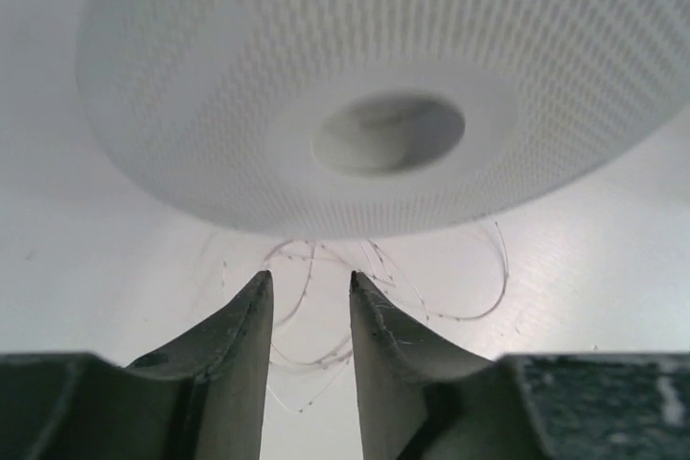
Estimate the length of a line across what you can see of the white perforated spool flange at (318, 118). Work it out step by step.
Physical size ≈ 19.2 cm
Opposite edges: (90, 118), (666, 118)
Size in pixels = 666 - 90 = 576 px
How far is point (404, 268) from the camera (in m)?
0.338
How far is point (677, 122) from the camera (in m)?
0.344
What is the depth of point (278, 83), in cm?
11.4
